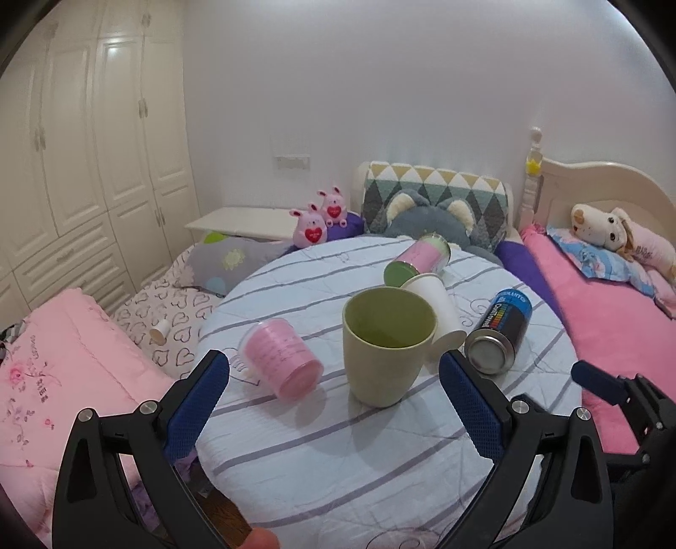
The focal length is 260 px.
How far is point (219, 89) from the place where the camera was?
1244mm

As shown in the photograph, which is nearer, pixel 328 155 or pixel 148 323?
pixel 148 323

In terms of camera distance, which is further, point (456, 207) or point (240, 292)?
point (456, 207)

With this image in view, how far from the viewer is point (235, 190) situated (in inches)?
63.48

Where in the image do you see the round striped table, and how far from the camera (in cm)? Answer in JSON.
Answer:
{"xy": [338, 456], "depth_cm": 18.5}

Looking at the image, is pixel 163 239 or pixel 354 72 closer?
pixel 354 72

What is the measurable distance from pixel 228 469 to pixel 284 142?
4.863ft

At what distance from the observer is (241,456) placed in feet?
0.595

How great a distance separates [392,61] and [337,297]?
46.20 inches

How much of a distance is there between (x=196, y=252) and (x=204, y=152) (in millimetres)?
865

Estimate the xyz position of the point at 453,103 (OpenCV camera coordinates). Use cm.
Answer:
(54.3, -78.1, 88.3)

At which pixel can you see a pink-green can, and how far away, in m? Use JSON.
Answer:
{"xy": [418, 257], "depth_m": 0.359}

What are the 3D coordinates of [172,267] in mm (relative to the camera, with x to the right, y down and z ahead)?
(-930, -56, 1316)

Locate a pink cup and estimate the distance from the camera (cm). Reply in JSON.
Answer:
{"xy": [281, 359], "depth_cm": 22.2}

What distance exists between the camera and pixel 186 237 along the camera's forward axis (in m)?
1.792

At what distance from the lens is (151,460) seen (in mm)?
40

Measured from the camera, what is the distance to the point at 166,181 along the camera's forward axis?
1.487m

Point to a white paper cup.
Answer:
(441, 315)

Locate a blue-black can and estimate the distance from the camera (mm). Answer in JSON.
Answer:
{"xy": [500, 333], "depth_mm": 221}

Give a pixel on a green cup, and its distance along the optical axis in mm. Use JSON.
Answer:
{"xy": [386, 350], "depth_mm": 173}

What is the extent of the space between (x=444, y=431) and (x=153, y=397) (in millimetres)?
587

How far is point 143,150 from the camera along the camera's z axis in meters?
1.234

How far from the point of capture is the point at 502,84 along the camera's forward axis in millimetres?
722
